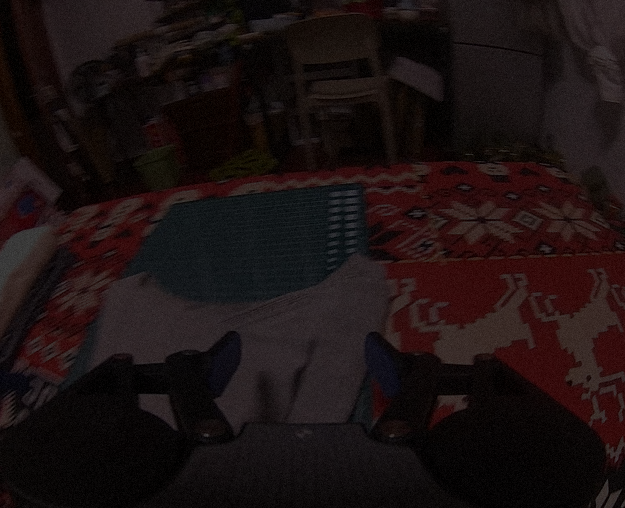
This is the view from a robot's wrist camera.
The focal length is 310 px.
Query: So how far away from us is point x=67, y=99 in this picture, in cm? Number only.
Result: 164.9
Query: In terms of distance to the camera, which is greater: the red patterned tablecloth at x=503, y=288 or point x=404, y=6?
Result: point x=404, y=6
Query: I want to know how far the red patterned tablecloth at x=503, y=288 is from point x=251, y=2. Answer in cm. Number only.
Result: 160.0
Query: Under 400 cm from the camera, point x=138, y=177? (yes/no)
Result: yes
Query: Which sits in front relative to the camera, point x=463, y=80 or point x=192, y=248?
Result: point x=192, y=248
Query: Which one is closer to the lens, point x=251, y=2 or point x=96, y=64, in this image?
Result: point x=251, y=2
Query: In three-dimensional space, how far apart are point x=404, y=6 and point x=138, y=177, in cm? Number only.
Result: 200.6
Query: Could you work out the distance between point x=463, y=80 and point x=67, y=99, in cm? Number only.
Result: 268.1
